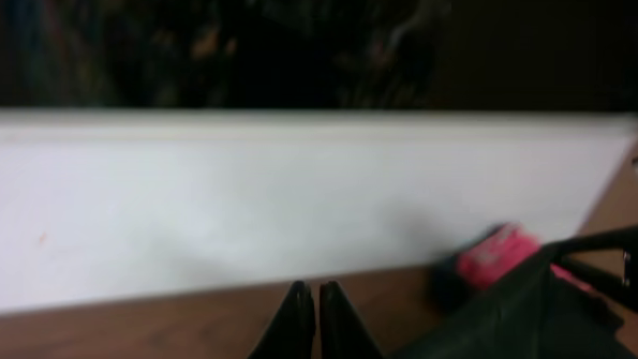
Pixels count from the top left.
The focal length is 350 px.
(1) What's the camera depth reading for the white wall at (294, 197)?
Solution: The camera is separated from the white wall at (294, 197) by 66.6 centimeters.
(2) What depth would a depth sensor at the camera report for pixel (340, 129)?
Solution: In camera coordinates, pixel (340, 129) has a depth of 61.4 centimeters.
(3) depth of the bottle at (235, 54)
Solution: I'd need a view that shows the bottle, and this one doesn't.
